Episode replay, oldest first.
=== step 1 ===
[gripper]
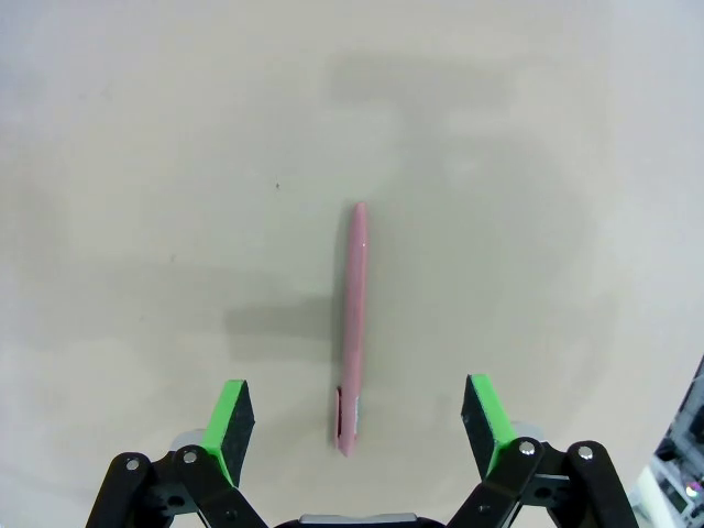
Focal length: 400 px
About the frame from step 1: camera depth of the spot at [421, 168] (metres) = 0.172
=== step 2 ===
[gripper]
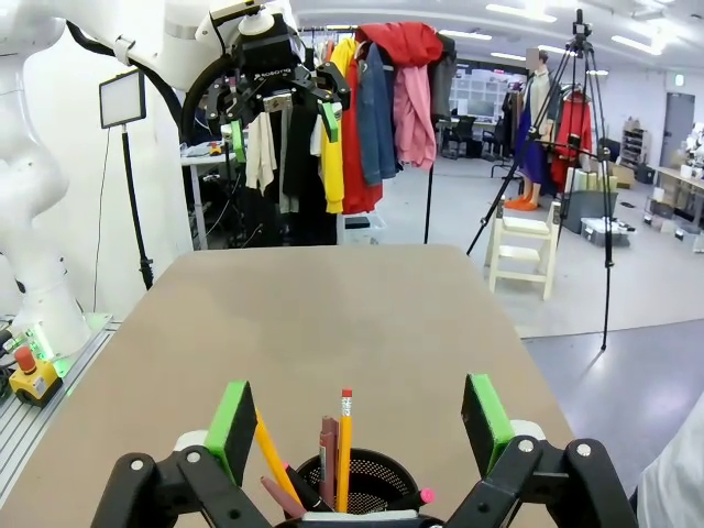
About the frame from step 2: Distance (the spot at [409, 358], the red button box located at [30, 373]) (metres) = 0.667
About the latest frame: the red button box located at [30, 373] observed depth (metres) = 0.544
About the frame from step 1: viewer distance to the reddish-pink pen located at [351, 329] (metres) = 0.192
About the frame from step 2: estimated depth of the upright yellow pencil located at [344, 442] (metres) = 0.244
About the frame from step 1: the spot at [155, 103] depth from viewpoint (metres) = 0.153
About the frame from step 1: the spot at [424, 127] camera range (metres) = 0.166
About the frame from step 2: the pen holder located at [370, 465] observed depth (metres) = 0.248
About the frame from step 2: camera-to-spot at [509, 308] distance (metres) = 2.347
